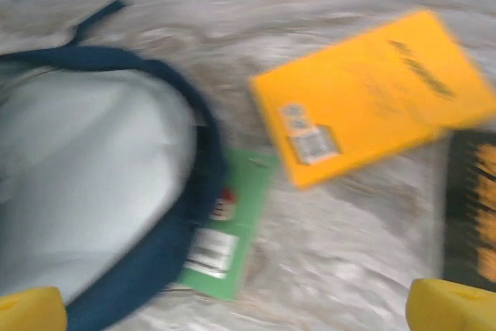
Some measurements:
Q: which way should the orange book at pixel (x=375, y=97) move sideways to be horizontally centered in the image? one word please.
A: Left.
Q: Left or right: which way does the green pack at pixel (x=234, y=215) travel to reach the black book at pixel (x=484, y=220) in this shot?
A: Right.
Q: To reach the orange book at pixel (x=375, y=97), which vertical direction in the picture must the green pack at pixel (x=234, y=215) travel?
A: Up.
